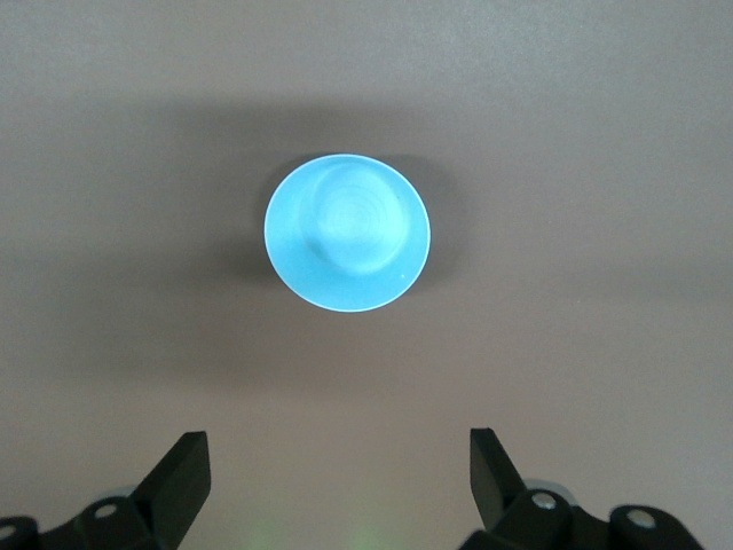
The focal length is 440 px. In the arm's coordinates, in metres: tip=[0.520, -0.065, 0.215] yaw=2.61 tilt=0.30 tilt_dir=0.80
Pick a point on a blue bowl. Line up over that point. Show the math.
Blue bowl: pixel (347, 232)
Where the gripper would land: (372, 243)
Error right in the picture ≈ -0.019 m
Error up in the picture ≈ 0.009 m
Picture right, in the arm's axes = (cos(yaw), sin(yaw)) = (cos(2.61), sin(2.61)) = (-0.862, 0.507)
Picture up, in the arm's axes = (-sin(yaw), cos(yaw)) = (-0.507, -0.862)
Move = error right × picture right + error up × picture up = -0.019 × (-0.862, 0.507) + 0.009 × (-0.507, -0.862) = (0.012, -0.017) m
Target = tip + move = (0.520, -0.065) + (0.012, -0.017) = (0.532, -0.082) m
Distance to move = √(0.012² + (-0.017)²) = 0.021 m
Lined up before moving (within 0.02 m)? 0.021 ≥ 0.02, so no
